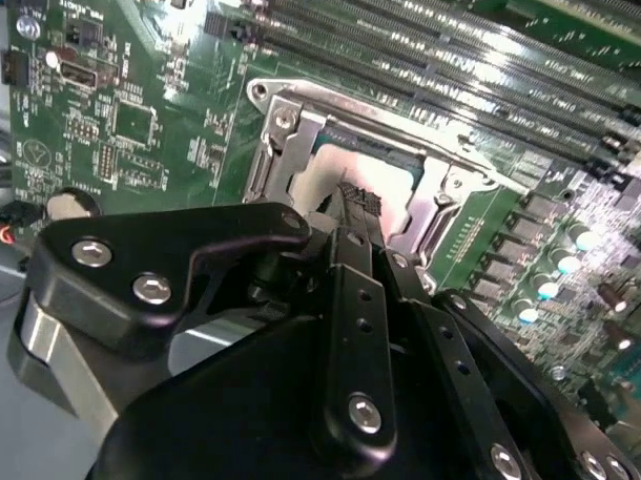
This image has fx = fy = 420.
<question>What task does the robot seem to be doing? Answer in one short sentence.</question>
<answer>The gripper seems to be working on the processor socket of a circuit board.</answer>
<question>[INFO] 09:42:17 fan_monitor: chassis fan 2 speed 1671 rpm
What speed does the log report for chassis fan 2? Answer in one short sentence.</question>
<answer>The log reports a speed of 1671 rpm.</answer>
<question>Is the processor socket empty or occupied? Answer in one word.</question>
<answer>Occupied</answer>
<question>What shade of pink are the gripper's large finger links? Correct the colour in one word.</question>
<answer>Black</answer>
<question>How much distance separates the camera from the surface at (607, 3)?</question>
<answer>125 mm</answer>
